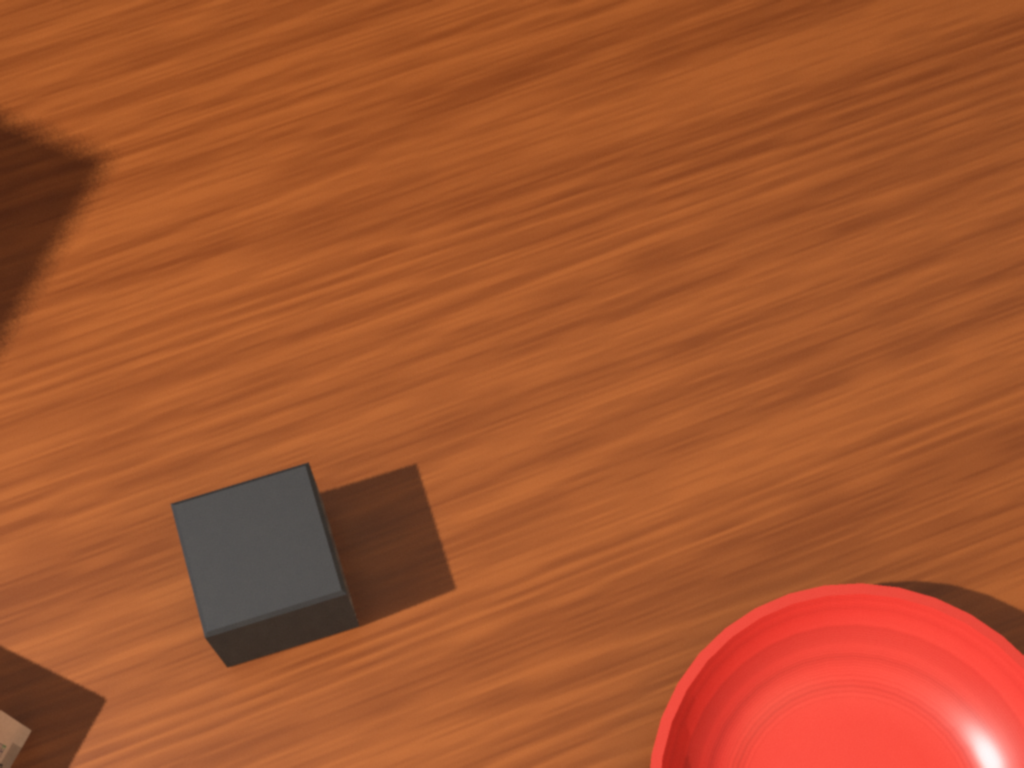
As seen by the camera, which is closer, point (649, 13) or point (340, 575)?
point (340, 575)

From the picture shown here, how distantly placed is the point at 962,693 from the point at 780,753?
0.05 meters

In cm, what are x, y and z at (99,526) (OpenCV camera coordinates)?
(-12.4, 4.3, 50.9)

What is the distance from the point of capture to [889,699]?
48.4cm

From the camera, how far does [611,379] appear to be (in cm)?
52.6

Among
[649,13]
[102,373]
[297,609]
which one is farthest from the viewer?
[649,13]

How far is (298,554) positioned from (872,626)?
0.16m

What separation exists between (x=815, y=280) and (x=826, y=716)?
0.14 m

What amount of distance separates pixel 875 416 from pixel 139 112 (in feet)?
0.85

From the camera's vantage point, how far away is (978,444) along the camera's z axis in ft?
1.70

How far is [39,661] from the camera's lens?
49.4cm

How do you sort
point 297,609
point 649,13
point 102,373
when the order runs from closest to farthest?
1. point 297,609
2. point 102,373
3. point 649,13

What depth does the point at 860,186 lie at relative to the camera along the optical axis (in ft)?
1.81

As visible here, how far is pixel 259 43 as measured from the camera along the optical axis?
57.2 centimetres

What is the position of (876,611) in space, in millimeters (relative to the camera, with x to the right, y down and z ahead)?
(103, 64, 478)

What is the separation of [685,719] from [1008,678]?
0.299 feet

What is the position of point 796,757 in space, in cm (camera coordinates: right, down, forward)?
(8.1, 10.6, 47.9)

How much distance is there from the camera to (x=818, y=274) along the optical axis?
53.9cm

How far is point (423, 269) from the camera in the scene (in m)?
0.54

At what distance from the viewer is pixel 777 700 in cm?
48.3

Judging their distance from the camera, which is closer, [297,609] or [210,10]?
[297,609]

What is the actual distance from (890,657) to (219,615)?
190mm
